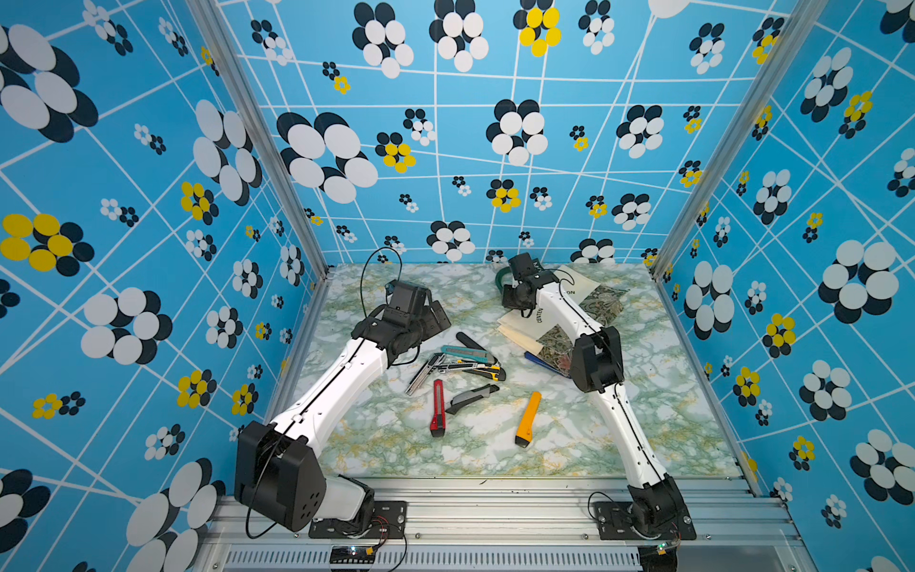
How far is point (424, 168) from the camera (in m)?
0.98
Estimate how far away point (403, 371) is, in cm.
98.2
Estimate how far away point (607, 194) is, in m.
1.04
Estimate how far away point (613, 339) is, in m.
0.71
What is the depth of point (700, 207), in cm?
103.0
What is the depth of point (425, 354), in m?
1.02
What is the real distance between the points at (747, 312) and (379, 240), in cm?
106.7
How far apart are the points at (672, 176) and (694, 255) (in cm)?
25.7
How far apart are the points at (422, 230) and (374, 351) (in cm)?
68.4
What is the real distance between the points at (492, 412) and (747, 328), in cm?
66.5
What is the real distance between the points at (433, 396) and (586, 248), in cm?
71.4
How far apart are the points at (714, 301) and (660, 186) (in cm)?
36.5
